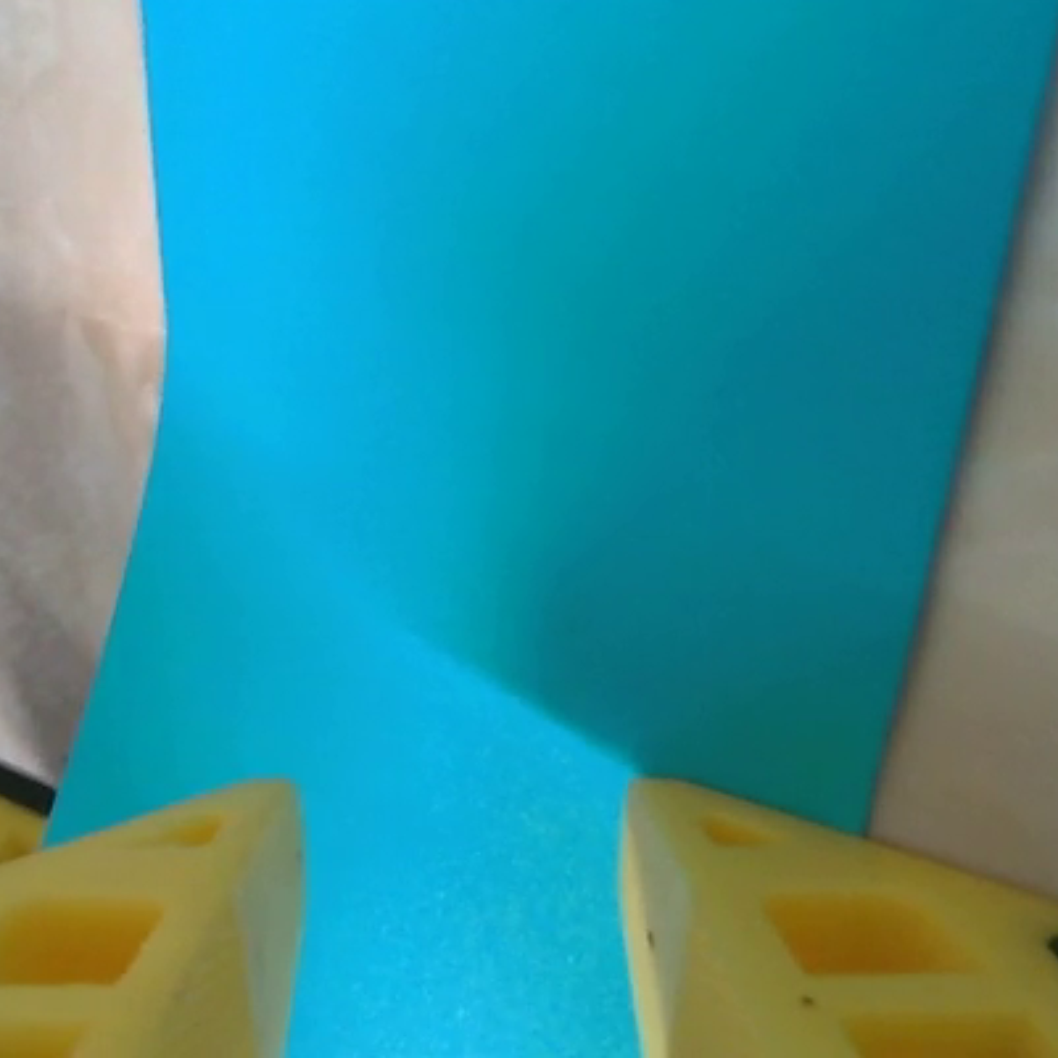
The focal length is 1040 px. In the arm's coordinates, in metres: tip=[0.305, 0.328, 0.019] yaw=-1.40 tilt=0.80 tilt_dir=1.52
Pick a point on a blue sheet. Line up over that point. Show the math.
Blue sheet: pixel (597, 120)
Spot straight below the gripper: (537, 781)
Gap right in the image: about 0.006 m
Gap up in the image: about 0.062 m
Image right, in the arm's axes = (cos(yaw), sin(yaw)) = (cos(-1.40), sin(-1.40)) = (0.170, -0.985)
Image up, in the arm's axes = (-sin(yaw), cos(yaw)) = (0.985, 0.170)
Move = gap right * image right + gap up * image up = 0.006 * (0.170, -0.985) + 0.062 * (0.985, 0.170) = (0.062, 0.005) m
Target = tip + move = (0.305, 0.328) + (0.062, 0.005) = (0.367, 0.333) m
Distance to move = sqrt(0.062^2 + 0.005^2) = 0.062 m
Lined up before the move (within 0.02 m)? 0.062 >= 0.02, so no
